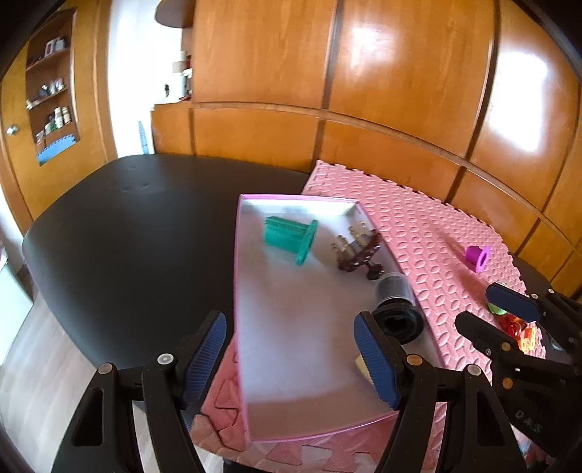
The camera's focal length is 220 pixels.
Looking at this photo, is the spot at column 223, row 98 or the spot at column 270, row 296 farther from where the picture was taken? The spot at column 223, row 98.
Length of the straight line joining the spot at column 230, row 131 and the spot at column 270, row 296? 51.7 cm.
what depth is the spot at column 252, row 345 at 19.1 cm.
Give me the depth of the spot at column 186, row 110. 52.0 cm.
